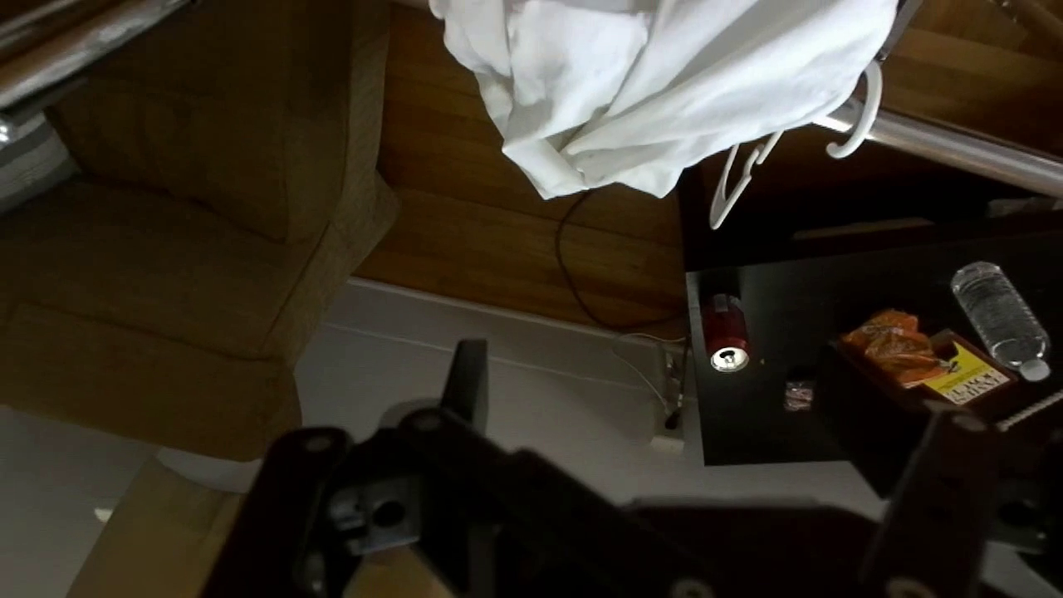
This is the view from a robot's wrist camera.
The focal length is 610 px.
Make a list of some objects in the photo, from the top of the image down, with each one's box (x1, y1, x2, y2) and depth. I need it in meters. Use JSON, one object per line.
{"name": "brown sofa", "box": [0, 0, 398, 460], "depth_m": 0.901}
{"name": "metal clothes rack", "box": [815, 99, 1063, 199], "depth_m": 0.365}
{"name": "clear plastic bottle", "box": [951, 262, 1051, 381], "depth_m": 0.819}
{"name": "red soda can", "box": [701, 294, 750, 373], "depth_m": 0.905}
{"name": "orange plastic bag", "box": [842, 310, 948, 388], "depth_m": 0.925}

